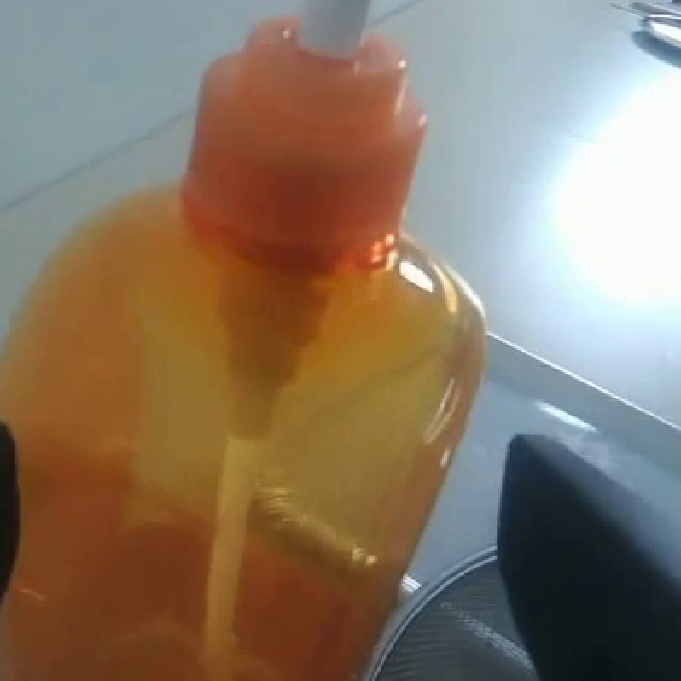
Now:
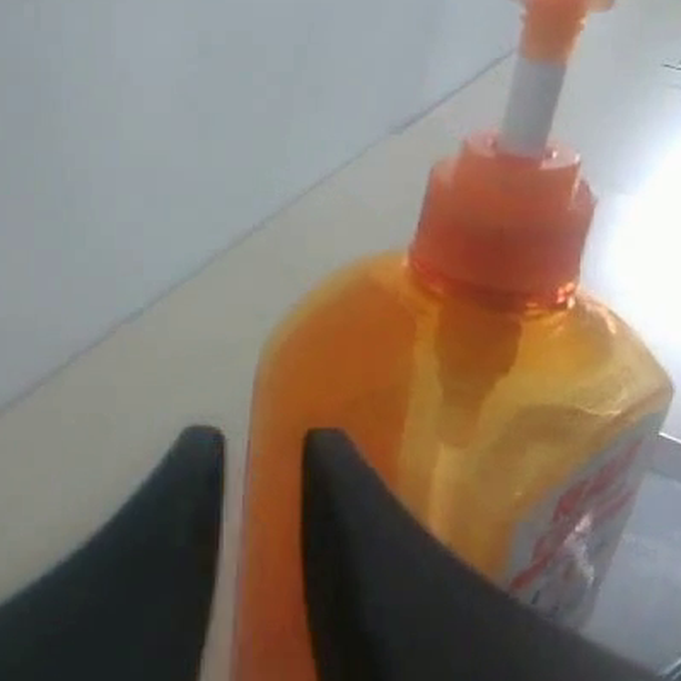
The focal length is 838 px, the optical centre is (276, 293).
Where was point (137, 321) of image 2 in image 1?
[16, 208]
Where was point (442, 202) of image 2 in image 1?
moved
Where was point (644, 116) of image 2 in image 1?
[582, 53]
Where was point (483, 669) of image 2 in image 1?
on the gripper
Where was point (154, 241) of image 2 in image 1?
[38, 124]
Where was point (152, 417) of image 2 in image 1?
[14, 303]
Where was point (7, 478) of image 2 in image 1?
out of view
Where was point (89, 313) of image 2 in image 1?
out of view
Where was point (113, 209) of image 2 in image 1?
out of view
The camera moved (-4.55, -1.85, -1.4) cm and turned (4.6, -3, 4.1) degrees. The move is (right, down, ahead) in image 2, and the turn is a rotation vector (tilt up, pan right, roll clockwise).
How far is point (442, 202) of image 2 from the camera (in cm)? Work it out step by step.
Match in image 1: it moved, so can't triangulate
Depth ~ 17.3 cm
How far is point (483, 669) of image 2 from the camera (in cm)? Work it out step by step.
Match in image 1: it moves with the camera, so can't triangulate
Depth ~ 6.1 cm
